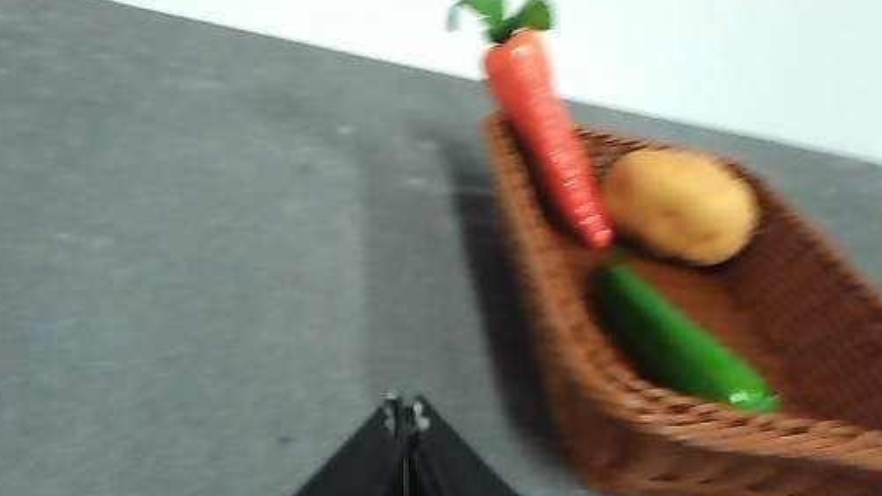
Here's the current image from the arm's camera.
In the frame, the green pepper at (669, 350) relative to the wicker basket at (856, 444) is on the left.
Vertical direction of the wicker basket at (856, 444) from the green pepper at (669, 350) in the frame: down
